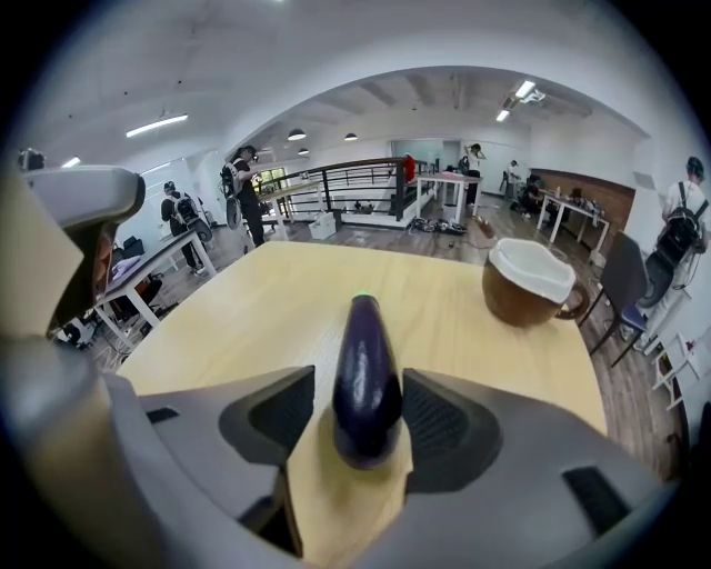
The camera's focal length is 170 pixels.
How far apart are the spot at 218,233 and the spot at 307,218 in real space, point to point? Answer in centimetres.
359.0 centimetres.
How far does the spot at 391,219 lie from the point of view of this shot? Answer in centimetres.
273.4 centimetres.
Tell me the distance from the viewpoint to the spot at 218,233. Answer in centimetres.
442.0 centimetres.
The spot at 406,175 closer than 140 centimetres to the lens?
No.
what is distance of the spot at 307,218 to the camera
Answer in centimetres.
343.7 centimetres.
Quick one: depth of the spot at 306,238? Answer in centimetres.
270.0 centimetres.
